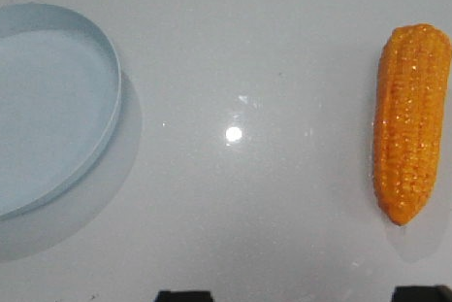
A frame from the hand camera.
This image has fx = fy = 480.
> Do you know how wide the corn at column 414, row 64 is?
around 3.9 centimeters
